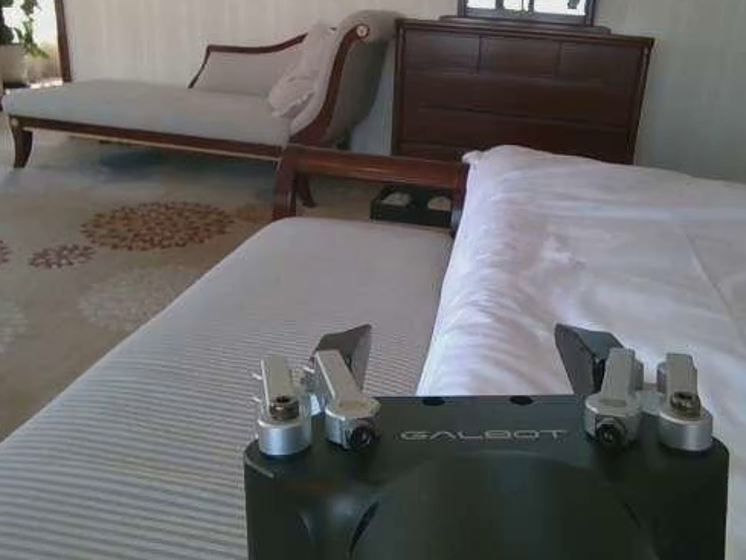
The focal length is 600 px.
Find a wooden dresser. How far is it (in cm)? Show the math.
Position in the image: (482, 84)
Endpoints: (396, 85), (641, 99)
Apparent size = √((641 − 396)² + (99 − 85)²) = 245 px
Physical size ≈ 115.0 cm
Depth = focal length × physical size / apparent size = 600 × 115.0 / 245 = 281.6 cm
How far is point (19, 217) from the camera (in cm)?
247.7
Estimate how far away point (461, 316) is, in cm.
71.7
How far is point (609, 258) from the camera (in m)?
0.845
